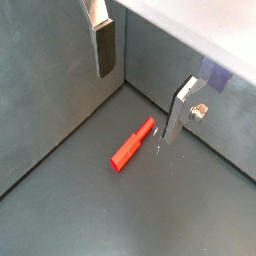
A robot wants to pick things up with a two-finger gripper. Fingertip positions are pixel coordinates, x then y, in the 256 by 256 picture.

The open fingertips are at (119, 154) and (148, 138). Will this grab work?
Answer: No

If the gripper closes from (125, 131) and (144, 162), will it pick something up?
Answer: Yes

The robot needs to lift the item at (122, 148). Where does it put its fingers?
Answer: [[127, 136], [143, 153]]

